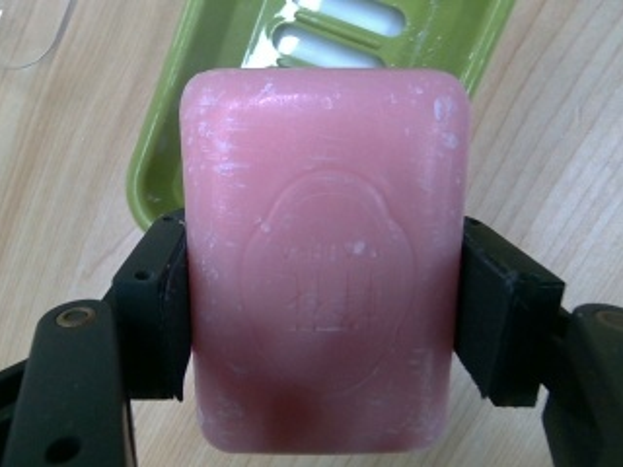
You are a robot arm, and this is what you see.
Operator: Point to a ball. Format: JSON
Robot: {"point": null}
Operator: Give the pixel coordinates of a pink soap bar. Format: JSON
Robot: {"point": [324, 292]}
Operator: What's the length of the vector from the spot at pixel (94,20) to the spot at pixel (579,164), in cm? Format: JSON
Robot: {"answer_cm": 20}
